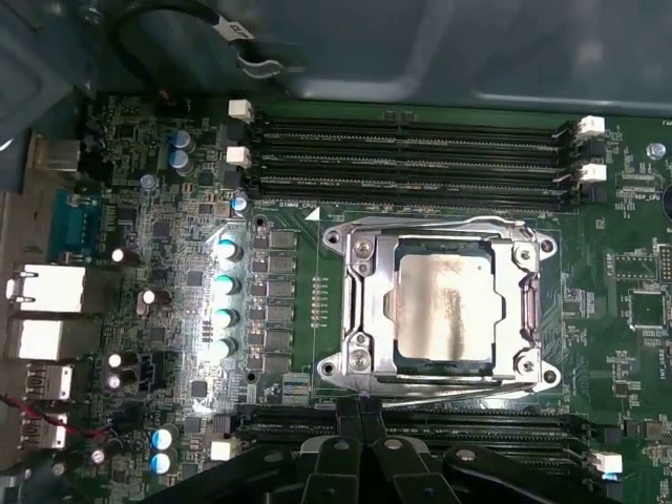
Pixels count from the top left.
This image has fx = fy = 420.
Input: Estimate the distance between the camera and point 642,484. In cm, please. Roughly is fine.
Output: 17 centimeters.
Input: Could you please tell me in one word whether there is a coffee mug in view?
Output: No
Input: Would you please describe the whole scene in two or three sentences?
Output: A green computer motherboard sits inside a metal case, with a shiny processor held in a metal socket frame near the middle. Long black memory slots with pale end clips run above and below the socket, and connector ports line the left side. A black gripper reaches in from the bottom edge.
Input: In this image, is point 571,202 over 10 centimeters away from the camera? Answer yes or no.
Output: Yes.
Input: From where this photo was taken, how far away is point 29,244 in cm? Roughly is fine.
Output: 16 centimeters.
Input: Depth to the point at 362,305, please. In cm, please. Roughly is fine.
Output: 17 centimeters.
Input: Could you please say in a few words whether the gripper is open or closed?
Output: Closed, or very nearly so
